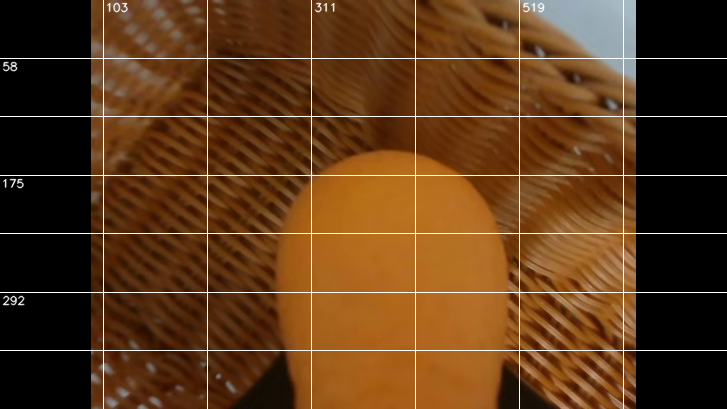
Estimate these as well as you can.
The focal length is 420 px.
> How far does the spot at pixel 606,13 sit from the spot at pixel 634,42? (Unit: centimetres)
1.9 centimeters
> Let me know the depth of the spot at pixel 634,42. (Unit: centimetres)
20.6 centimeters
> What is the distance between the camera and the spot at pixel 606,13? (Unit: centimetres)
20.7 centimeters
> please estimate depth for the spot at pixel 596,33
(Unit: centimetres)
20.7 centimeters
